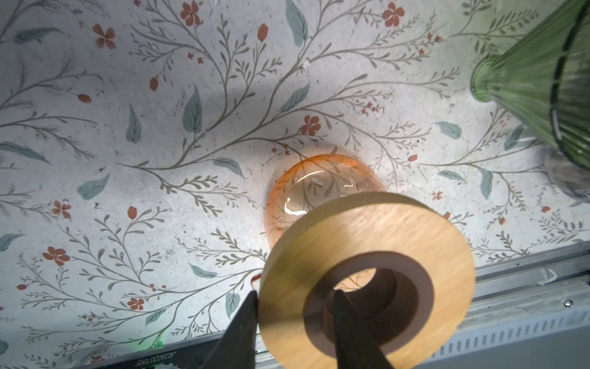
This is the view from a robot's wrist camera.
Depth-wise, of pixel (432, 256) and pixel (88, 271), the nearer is pixel (432, 256).
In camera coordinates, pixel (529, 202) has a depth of 20 cm.
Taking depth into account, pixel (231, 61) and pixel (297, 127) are 6 cm apart.
